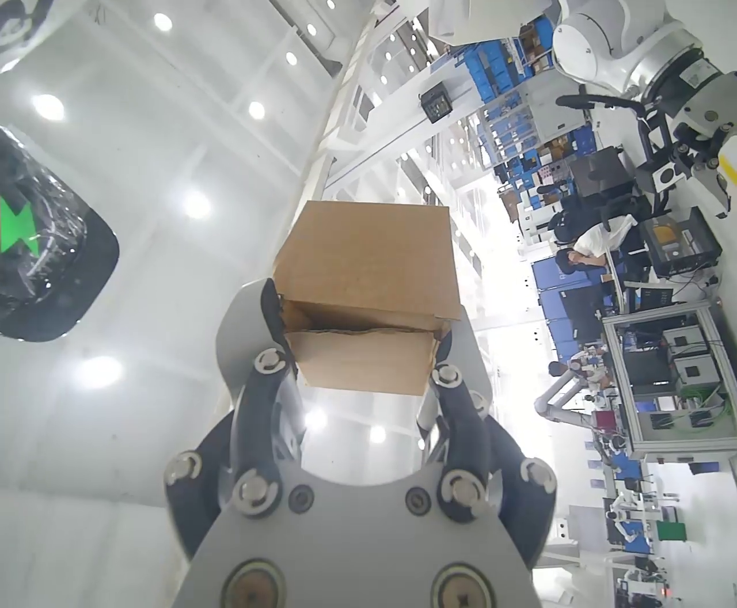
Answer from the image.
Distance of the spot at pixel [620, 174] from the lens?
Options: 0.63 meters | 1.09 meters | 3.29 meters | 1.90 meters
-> 3.29 meters
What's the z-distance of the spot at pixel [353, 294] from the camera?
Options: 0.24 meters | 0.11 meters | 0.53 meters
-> 0.11 meters
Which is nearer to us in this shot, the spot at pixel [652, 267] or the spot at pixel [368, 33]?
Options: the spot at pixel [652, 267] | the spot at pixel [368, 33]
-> the spot at pixel [652, 267]
